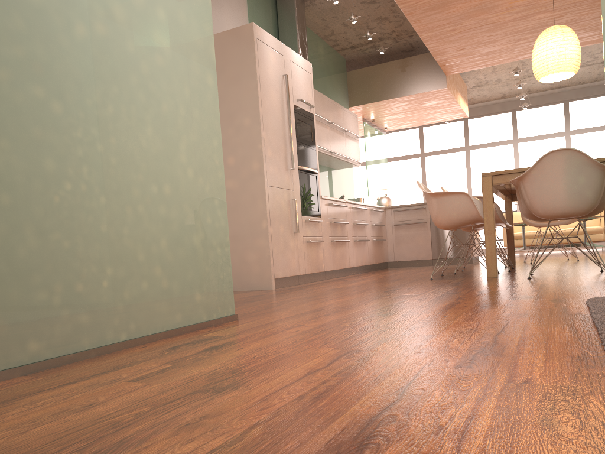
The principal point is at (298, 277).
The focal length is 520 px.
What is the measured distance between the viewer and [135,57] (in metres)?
1.93

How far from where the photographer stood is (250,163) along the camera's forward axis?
14.8ft

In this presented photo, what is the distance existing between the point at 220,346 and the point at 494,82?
10314 millimetres

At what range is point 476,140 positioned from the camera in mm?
11803

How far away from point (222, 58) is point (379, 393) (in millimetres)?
4235

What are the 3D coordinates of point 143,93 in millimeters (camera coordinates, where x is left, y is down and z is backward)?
(580, -692, -1956)

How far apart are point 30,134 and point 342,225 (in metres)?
4.73

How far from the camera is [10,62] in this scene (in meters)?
1.48

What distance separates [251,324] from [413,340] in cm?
87

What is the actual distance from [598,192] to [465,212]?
96cm

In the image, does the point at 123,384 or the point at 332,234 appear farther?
the point at 332,234

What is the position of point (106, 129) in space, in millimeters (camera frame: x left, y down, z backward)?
(657, -506, -1785)

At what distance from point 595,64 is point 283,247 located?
829 cm

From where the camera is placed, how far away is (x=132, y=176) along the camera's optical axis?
1.88 metres

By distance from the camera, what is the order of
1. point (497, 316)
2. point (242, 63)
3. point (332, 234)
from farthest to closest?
point (332, 234) > point (242, 63) > point (497, 316)

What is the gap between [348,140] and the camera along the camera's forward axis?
7303 millimetres

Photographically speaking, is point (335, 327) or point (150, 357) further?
point (335, 327)

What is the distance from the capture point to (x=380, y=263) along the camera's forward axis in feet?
24.1

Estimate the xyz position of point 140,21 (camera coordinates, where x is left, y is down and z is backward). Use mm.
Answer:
(592, -962, -1960)

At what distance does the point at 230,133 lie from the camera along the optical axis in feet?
15.1

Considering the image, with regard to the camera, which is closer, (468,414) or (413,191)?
(468,414)

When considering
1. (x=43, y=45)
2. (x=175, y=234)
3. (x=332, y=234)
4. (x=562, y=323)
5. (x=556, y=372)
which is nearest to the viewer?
(x=556, y=372)

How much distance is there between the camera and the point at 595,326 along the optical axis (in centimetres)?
160
